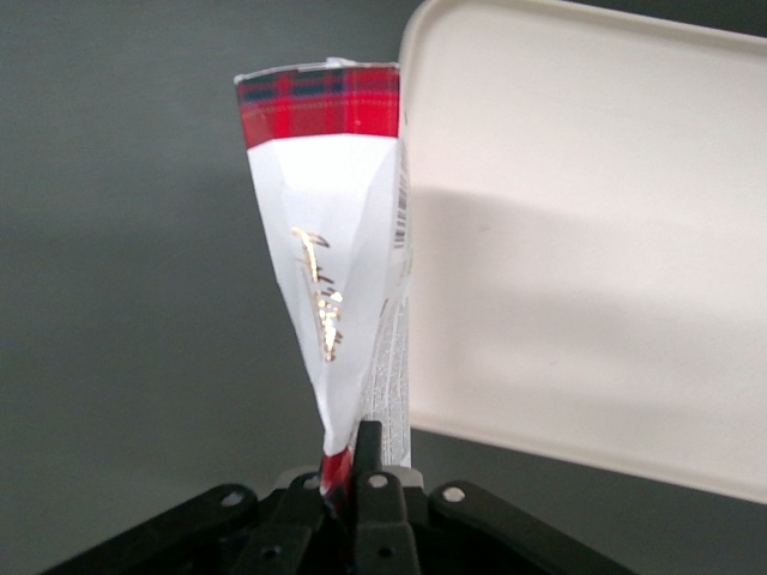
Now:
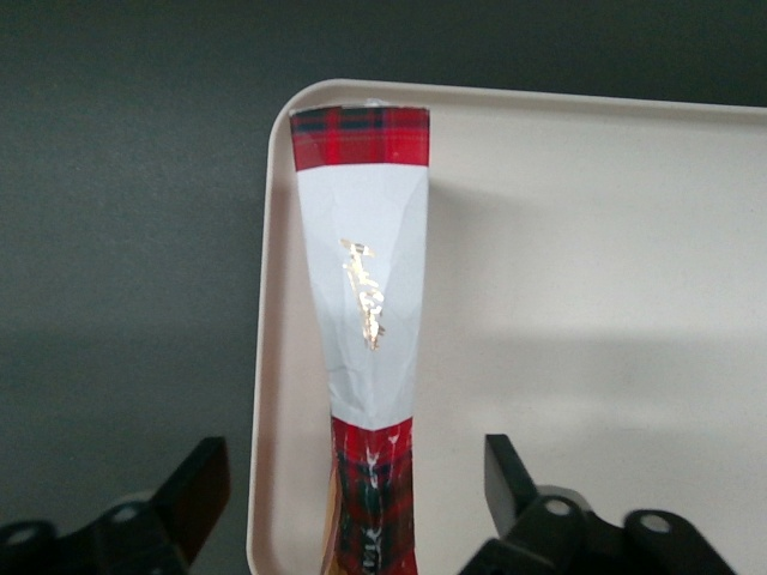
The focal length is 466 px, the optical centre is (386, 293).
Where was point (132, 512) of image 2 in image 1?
on the gripper
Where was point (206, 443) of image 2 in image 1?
on the gripper
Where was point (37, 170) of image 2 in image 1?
[203, 40]
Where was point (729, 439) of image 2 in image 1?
[736, 340]
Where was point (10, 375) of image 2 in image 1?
[168, 211]
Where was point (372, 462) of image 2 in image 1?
moved
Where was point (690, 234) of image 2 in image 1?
[748, 166]
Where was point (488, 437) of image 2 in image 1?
on the gripper
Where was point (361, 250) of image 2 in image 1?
moved
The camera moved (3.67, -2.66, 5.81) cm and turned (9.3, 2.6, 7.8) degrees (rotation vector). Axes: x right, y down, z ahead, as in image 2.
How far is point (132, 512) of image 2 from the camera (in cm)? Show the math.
Match in image 1: it moves with the camera, so can't triangulate
Depth by eye ~ 10.5 cm
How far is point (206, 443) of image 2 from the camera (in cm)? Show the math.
Match in image 1: it moves with the camera, so can't triangulate
Depth by eye ~ 14.0 cm
